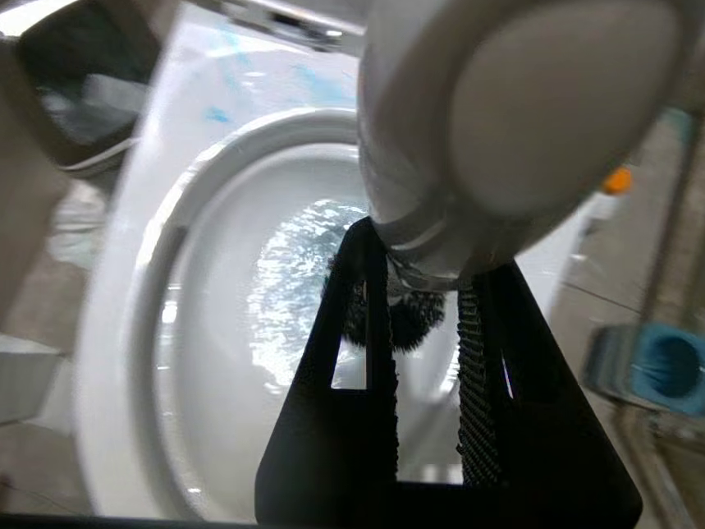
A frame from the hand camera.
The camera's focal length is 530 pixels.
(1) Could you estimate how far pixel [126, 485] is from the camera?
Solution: Depth: 417 mm.
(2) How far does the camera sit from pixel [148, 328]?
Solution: Somewhere near 479 mm.
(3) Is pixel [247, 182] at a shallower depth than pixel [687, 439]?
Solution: Yes.
